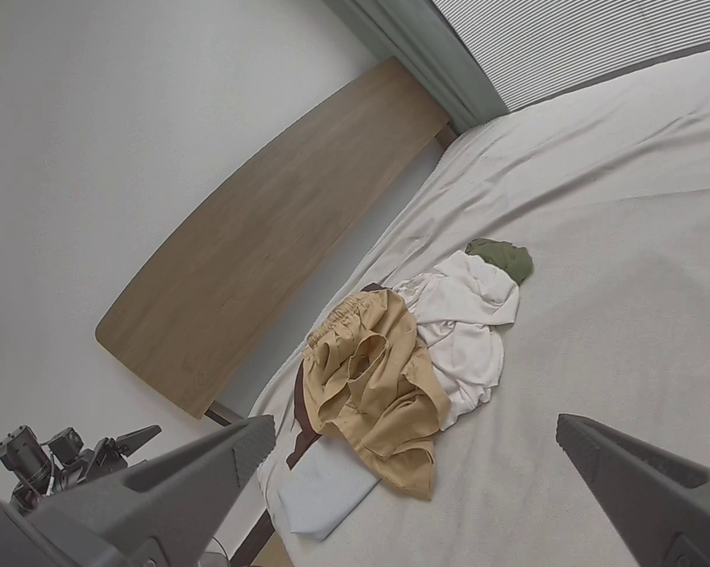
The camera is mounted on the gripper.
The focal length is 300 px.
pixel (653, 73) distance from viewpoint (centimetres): 45
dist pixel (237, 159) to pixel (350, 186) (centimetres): 39
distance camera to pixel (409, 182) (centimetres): 121
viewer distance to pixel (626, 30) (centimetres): 52
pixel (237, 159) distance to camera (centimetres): 95
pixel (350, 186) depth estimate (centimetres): 103
